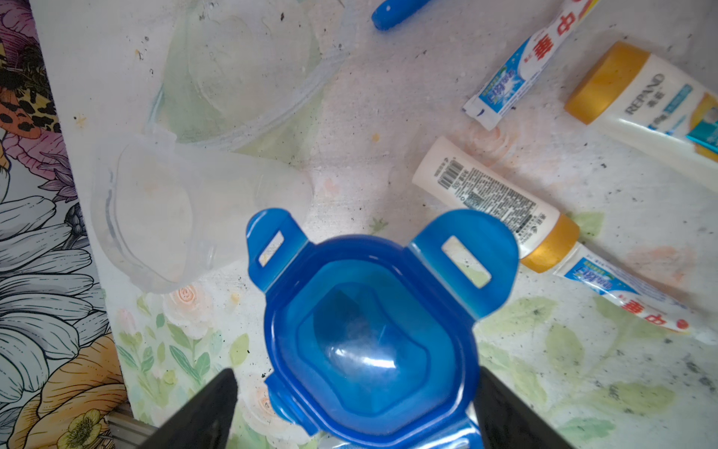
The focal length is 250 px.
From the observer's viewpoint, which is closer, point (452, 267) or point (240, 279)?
point (452, 267)

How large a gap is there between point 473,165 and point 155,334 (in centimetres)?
45.9

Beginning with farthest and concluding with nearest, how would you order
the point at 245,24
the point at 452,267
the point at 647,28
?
the point at 245,24 → the point at 647,28 → the point at 452,267

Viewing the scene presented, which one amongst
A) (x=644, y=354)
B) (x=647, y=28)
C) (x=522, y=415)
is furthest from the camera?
(x=644, y=354)

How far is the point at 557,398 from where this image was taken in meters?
0.220

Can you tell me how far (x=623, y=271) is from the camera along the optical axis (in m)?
0.182

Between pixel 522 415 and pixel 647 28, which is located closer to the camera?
pixel 522 415

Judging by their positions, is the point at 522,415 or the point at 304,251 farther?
the point at 304,251

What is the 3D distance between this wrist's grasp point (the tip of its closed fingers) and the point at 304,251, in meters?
0.049

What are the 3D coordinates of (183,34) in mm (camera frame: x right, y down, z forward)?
(-177, -196, 264)

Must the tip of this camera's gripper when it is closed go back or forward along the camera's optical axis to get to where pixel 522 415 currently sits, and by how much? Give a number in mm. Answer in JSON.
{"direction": "back", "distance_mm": 27}

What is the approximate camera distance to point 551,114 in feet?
0.600

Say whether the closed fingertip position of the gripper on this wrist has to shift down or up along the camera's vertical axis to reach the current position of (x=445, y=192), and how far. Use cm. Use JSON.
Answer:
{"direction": "up", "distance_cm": 8.0}

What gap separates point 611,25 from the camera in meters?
0.166

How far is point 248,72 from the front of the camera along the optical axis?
9.80 inches

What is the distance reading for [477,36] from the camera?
18.7 centimetres

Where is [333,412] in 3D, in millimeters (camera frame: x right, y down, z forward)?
(-8, 69, 104)

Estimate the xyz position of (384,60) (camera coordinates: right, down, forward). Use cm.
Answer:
(2.7, -13.5, 21.0)

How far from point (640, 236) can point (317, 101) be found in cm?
27.3

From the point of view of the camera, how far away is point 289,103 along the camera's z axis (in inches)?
9.51

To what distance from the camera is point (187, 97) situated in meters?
0.276

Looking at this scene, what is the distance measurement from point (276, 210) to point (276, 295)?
3.4 centimetres

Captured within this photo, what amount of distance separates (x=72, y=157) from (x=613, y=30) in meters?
0.589

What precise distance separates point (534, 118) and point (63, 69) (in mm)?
538

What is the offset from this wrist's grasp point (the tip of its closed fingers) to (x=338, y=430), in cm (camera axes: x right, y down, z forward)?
(-0.6, 2.3, 0.7)

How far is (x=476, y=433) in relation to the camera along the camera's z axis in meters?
0.089

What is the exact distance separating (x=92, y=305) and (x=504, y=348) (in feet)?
2.038
